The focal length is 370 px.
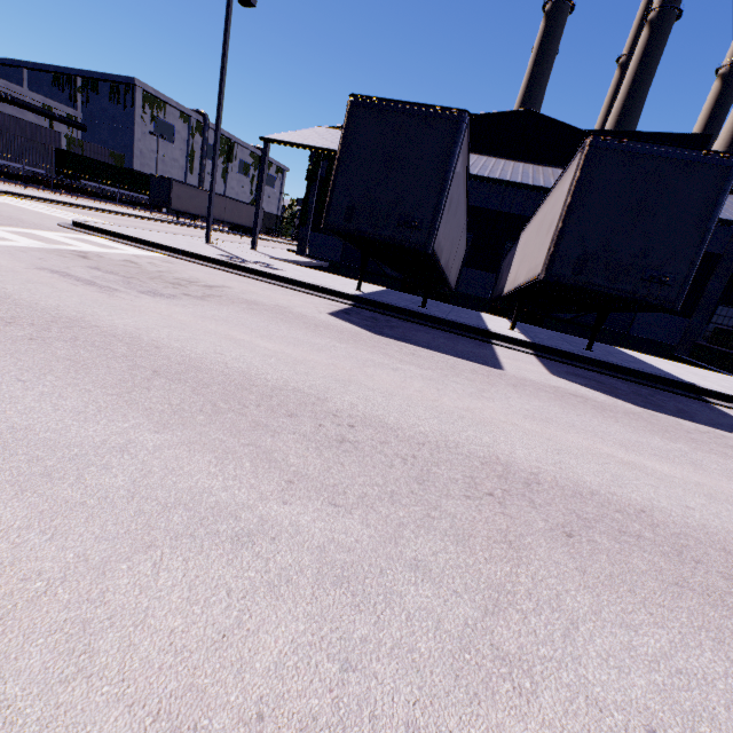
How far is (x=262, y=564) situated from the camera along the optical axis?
177 cm

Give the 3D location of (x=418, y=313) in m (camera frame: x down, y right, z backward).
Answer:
(-1.50, 1.46, -10.30)

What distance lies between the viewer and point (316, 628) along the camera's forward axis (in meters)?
1.53

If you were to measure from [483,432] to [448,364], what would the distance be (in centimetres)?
260

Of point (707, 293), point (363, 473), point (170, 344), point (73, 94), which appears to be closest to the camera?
point (363, 473)

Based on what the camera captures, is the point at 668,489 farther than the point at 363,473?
Yes

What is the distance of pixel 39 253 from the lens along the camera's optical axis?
24.8 ft

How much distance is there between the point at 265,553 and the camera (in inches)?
71.9

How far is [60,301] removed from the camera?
4871mm

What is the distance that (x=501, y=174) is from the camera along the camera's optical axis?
16578mm

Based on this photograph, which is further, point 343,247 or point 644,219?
point 343,247

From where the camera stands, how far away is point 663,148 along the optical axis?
6887 millimetres

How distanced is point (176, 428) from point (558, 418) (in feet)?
15.0

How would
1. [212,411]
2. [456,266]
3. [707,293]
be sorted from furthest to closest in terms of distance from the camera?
[707,293], [456,266], [212,411]

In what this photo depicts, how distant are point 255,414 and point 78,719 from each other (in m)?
2.16

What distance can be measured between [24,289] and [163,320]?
191 centimetres

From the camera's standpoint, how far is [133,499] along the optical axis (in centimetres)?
196

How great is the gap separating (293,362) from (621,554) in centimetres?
368

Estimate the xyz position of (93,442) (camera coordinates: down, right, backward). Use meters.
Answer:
(0.48, -1.74, -2.33)

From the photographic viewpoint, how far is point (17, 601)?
138cm

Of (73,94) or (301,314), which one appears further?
(73,94)

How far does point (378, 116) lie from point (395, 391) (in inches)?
259

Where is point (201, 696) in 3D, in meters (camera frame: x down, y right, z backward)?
(1.11, -0.55, -1.23)
